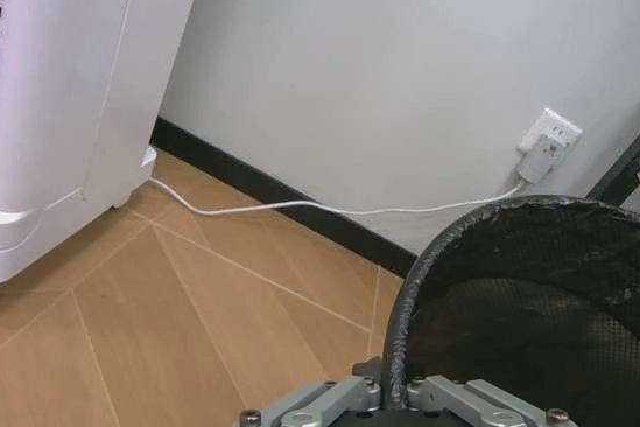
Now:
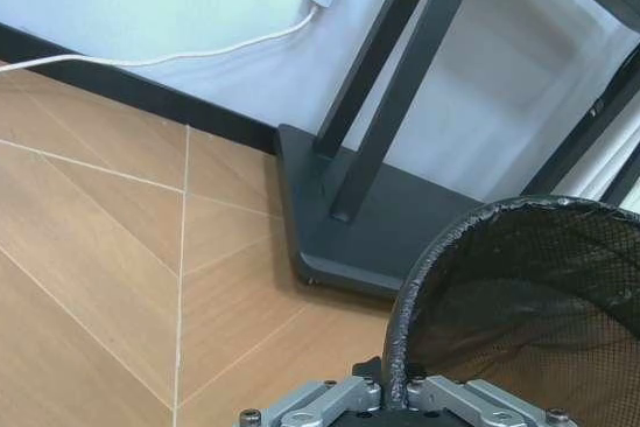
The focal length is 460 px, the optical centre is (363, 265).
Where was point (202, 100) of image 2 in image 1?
[398, 248]
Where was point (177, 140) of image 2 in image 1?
[369, 279]
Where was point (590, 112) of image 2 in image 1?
out of view
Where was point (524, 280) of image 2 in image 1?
moved
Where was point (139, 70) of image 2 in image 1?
[353, 216]
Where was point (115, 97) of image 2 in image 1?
[328, 235]
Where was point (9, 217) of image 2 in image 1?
[236, 337]
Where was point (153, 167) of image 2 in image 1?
[348, 304]
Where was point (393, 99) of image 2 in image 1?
hidden
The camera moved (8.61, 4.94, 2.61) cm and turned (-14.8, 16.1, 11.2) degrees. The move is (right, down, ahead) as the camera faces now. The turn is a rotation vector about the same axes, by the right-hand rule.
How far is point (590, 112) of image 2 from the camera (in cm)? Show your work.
In image 1: out of view, so can't triangulate
Depth by eye ≈ 98.3 cm
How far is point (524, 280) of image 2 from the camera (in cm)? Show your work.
In image 1: it moved, so can't triangulate
Depth by eye ≈ 27.2 cm
